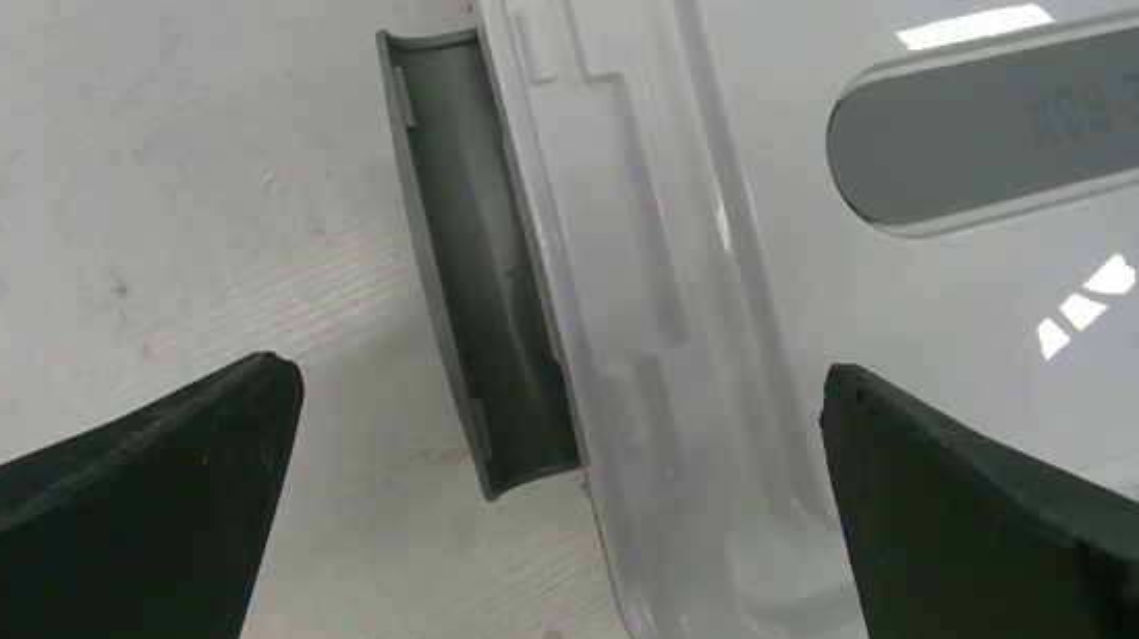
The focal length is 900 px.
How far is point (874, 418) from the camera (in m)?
0.121
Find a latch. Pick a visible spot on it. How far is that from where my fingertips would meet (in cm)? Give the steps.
Where the fingertips would meet: at (555, 379), depth ≈ 14.9 cm
Latch: at (482, 268), depth ≈ 19.1 cm
Forward = object depth - fingertip depth = 19.1 - 14.9 = 4.2 cm
Right of the fingertips ≈ -1.7 cm
Down from the fingertips ≈ -1.9 cm
Distance = √(forward² + right² + down²) = √(4.2² + (-1.7)² + (-1.9)²) = 4.9 cm
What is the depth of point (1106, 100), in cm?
19.7
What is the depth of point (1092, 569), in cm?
6.9
